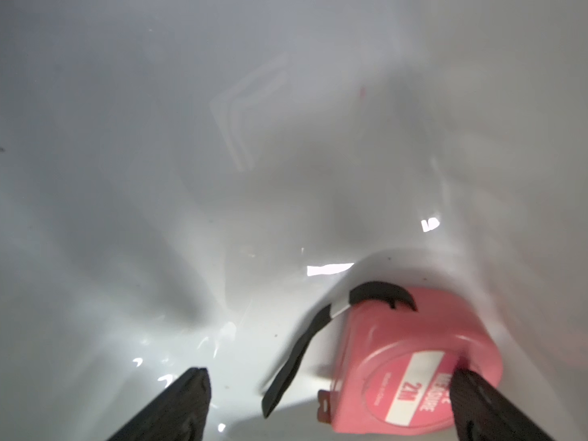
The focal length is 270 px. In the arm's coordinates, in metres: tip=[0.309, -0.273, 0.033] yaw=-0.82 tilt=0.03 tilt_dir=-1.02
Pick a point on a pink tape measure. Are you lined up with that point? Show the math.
Pink tape measure: at (409, 367)
Going straight down, the gripper lands at: (330, 352)
Error right in the image ≈ 0.027 m
Error up in the image ≈ 0.009 m, after correcting for the viewing angle (in raw pixels, the point is below the landing spot)
Image right, in the arm's axes = (cos(yaw), sin(yaw)) = (cos(-0.82), sin(-0.82)) = (0.682, -0.731)
Image up, in the arm's axes = (-sin(yaw), cos(yaw)) = (0.731, 0.682)
Move = error right × image right + error up × image up = 0.027 × (0.682, -0.731) + 0.009 × (0.731, 0.682) = (0.025, -0.014) m
Goal = tip + move = (0.309, -0.273) + (0.025, -0.014) = (0.334, -0.287) m
Length of the move = √(0.025² + (-0.014)²) = 0.029 m
Lined up (within 0.02 m)? 0.029 ≥ 0.02, so no
